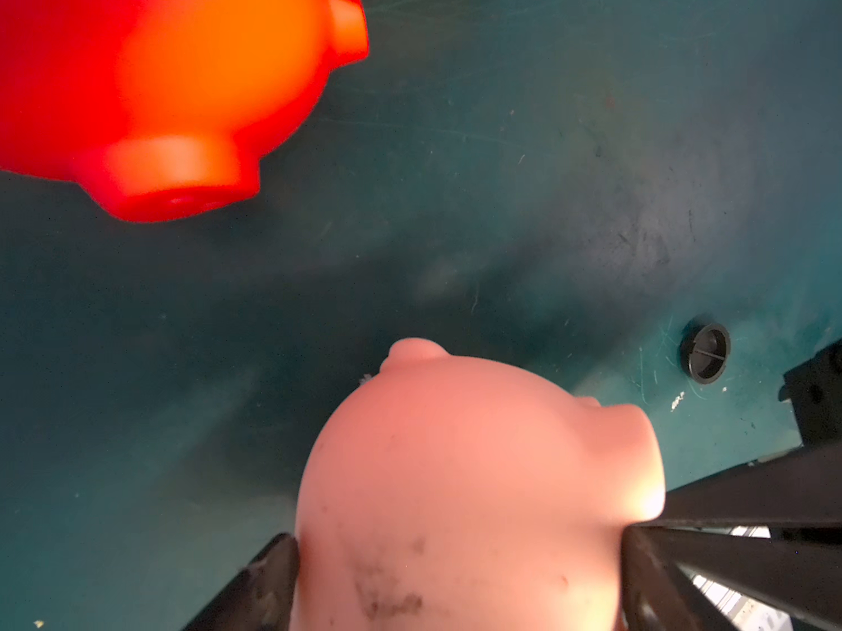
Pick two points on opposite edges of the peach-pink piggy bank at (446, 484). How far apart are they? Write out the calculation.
True span ≈ 9.3 cm
Endpoints: (301, 484), (664, 484)
Span in pixels = 664 - 301 = 363 px
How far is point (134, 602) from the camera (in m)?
0.135
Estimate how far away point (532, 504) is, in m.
0.085
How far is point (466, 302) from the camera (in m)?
0.164
